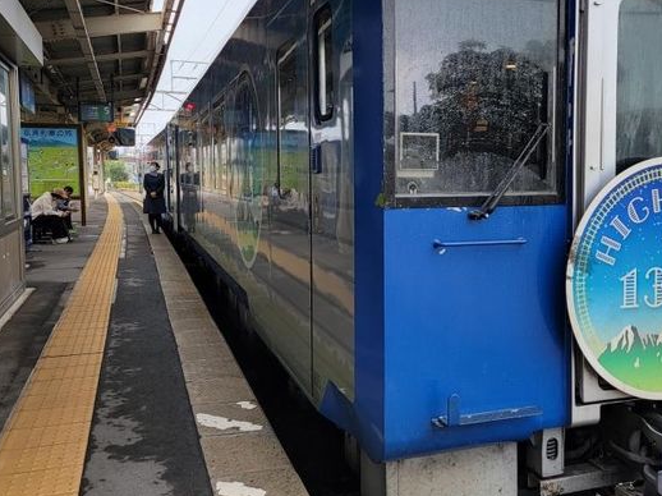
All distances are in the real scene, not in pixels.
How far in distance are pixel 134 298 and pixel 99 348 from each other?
97.2 inches

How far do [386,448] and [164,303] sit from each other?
6.20m

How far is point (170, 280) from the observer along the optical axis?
32.8ft

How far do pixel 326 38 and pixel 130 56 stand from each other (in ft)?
44.6

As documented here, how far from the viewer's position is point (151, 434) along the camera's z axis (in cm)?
419

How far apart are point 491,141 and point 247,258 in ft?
10.4

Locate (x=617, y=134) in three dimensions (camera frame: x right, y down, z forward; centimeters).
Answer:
(109, -43, 250)

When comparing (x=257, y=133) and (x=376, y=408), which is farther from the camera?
(x=257, y=133)

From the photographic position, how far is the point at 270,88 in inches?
164

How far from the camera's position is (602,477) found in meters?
2.69

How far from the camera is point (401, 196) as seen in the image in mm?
2296

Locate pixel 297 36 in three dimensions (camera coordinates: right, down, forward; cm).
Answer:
(-17, -105, 337)

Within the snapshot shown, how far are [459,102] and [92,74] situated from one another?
634 inches

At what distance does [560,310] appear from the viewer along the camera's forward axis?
2.48 metres

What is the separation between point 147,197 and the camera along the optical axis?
19.2 metres

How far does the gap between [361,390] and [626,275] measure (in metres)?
1.06

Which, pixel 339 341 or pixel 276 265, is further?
pixel 276 265

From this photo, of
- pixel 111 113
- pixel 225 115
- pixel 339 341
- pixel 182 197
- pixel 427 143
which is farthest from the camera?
pixel 111 113

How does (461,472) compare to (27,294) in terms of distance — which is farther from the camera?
(27,294)

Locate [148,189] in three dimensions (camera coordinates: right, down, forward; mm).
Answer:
(-4781, -1560, 18629)

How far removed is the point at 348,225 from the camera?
2651mm

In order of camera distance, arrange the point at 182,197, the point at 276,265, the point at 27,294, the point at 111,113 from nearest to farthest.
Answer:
the point at 276,265, the point at 27,294, the point at 182,197, the point at 111,113

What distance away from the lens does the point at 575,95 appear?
241 centimetres
